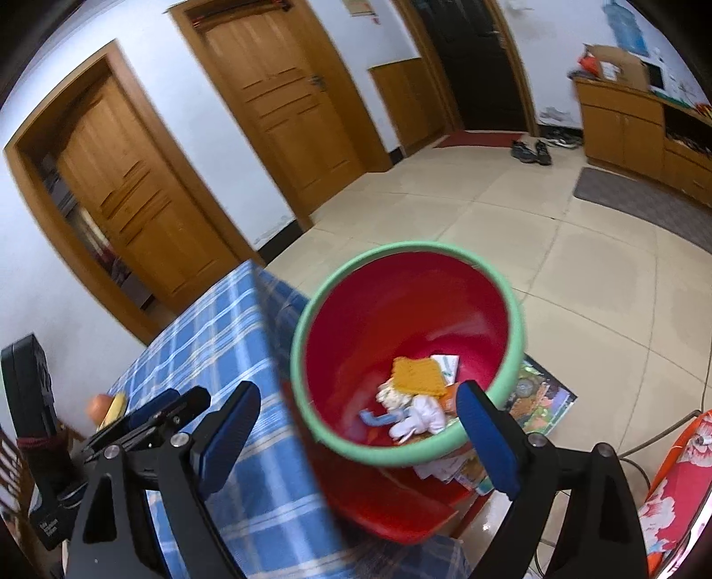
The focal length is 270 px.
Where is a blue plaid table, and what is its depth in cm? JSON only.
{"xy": [214, 339], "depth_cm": 34.0}
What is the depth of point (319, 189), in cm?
200.3
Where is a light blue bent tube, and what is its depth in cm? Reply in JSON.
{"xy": [378, 418], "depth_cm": 39.3}
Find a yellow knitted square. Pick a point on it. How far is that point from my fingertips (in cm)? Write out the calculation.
Where the fingertips would meet: at (359, 384), depth ≈ 12.9 cm
Yellow knitted square: at (418, 376), depth ≈ 41.5 cm
Forward = object depth − fingertip depth = 41.5 − 12.9 = 28.6 cm
Right of the fingertips ≈ 9.7 cm
Down from the fingertips ≈ 6.9 cm
Distance = √(forward² + right² + down²) = √(28.6² + 9.7² + 6.9²) = 31.0 cm
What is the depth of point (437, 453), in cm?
17.0
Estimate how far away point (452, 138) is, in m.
2.112
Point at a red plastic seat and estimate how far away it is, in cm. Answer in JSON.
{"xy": [392, 503], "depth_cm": 23.1}
